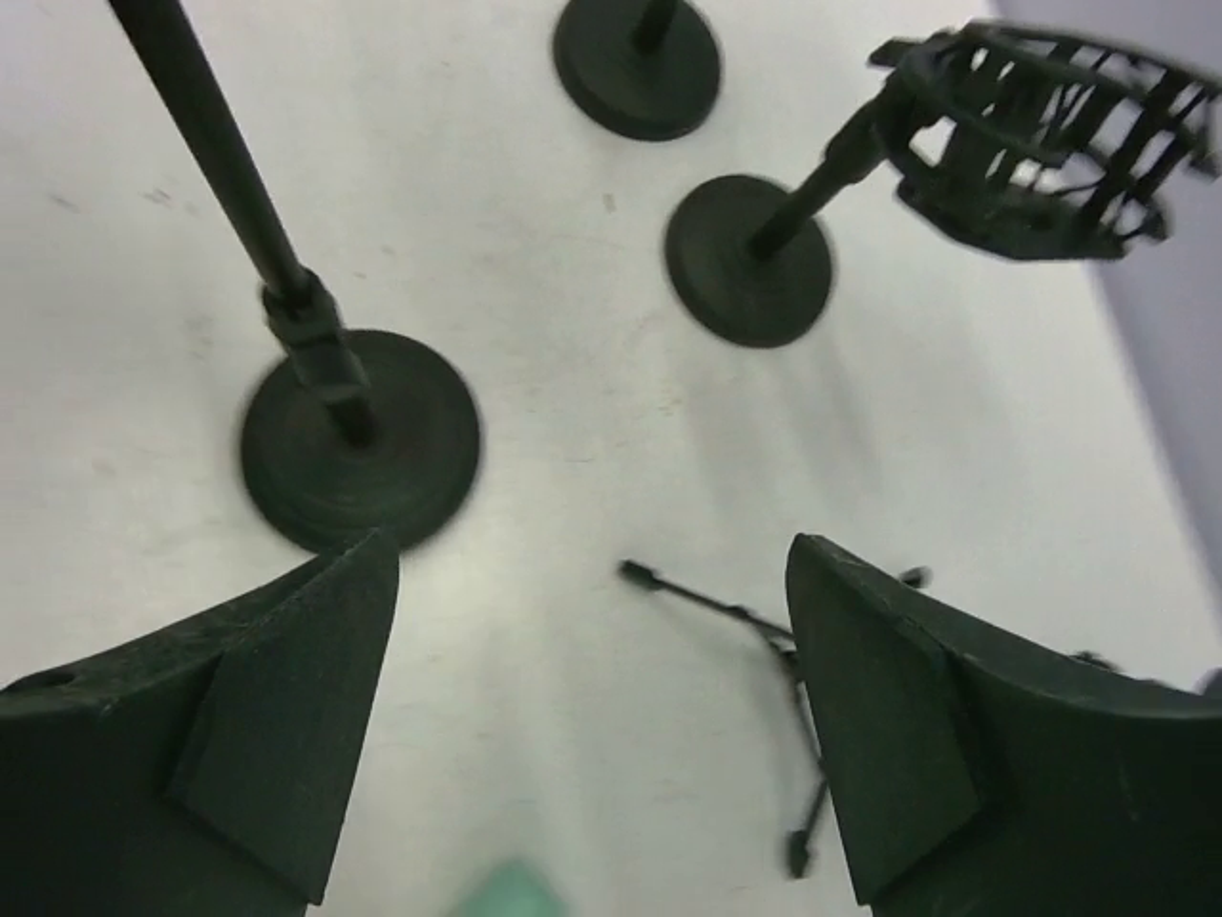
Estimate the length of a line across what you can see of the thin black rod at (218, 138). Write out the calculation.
Physical size: about 1.1 cm
Endpoints: (194, 152), (237, 128)
Size in the image = sqrt((237 - 194)^2 + (152 - 128)^2) = 49 px
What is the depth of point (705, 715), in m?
0.391
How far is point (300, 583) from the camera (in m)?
0.110
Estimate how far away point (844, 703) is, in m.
0.114
